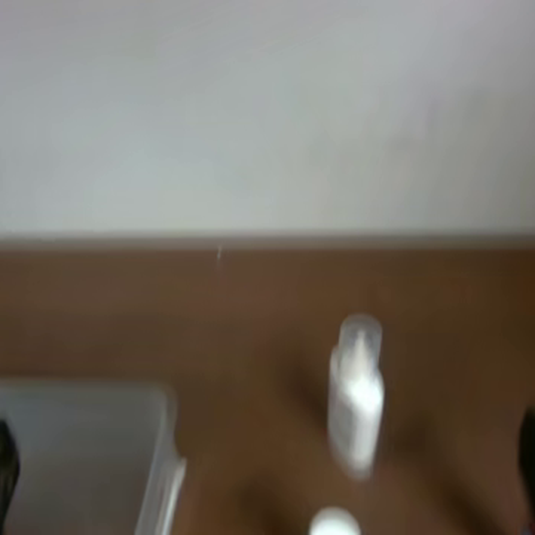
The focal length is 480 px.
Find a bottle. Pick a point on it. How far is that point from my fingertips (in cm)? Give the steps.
Where the fingertips would meet: at (247, 443), depth ≈ 9.5 cm
Bottle: at (357, 387), depth ≈ 36.0 cm
Forward = object depth − fingertip depth = 36.0 − 9.5 = 26.5 cm
Right of the fingertips ≈ 8.2 cm
Down from the fingertips ≈ 5.6 cm
Distance = √(forward² + right² + down²) = √(26.5² + 8.2² + 5.6²) = 28.3 cm
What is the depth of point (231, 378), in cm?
50.3
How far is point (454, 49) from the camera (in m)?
0.541
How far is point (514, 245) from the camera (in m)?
0.648
